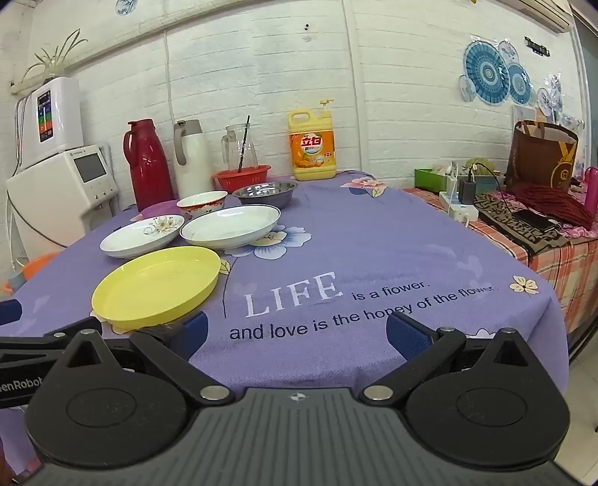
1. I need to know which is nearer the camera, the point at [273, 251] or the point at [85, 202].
point at [273, 251]
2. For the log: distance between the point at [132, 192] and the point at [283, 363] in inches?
40.2
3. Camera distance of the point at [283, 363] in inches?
8.0
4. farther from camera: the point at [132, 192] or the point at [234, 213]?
point at [132, 192]
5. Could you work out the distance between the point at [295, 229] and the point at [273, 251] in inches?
3.5
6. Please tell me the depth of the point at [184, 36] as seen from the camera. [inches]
29.3
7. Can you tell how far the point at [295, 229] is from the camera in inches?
18.7
